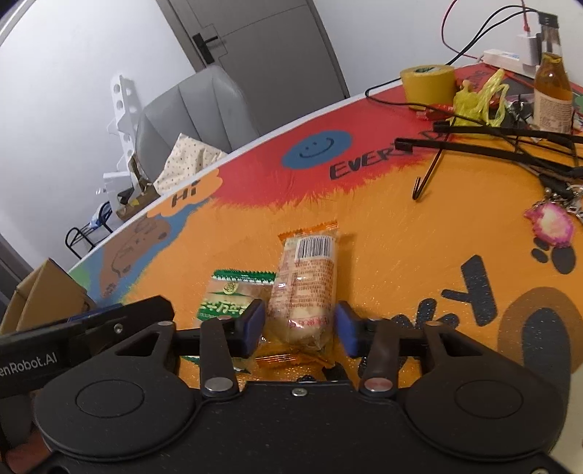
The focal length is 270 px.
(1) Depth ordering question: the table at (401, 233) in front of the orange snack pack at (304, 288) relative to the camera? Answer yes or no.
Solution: no
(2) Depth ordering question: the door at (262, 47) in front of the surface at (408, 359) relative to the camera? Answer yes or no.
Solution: no
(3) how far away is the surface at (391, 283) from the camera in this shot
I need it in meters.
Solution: 0.171 meters, roughly.
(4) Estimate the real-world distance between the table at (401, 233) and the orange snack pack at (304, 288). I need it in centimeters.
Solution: Around 9.5 centimeters, point to point.
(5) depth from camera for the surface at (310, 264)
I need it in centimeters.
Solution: 15.5 centimeters or so.
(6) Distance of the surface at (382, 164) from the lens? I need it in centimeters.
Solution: Somewhere near 26.2 centimeters.
